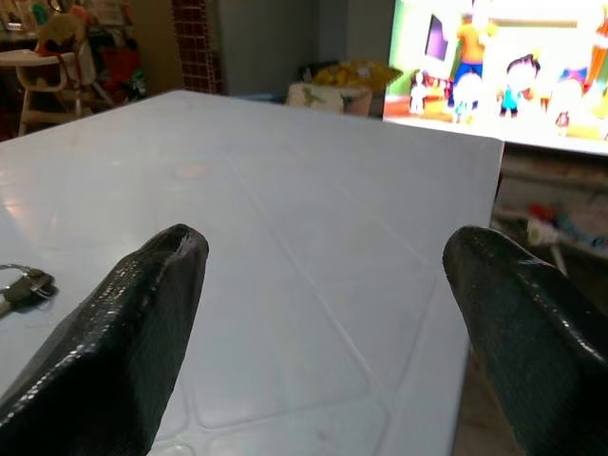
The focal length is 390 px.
### How far from the camera would you say the spot at pixel <445, 206> is?
A: 46.7 centimetres
B: 95.4 centimetres
A

### The spot at pixel <305, 427> closer than the spot at pixel <218, 226>?
A: No
B: Yes
B

### Farther one, the spot at pixel <355, 205> or the spot at pixel <560, 353>?
A: the spot at pixel <355, 205>
B: the spot at pixel <560, 353>
A

### Please compare the spot at pixel <420, 349> and the spot at pixel <190, 305> and say which is nearer to the camera.
A: the spot at pixel <420, 349>
B: the spot at pixel <190, 305>
B

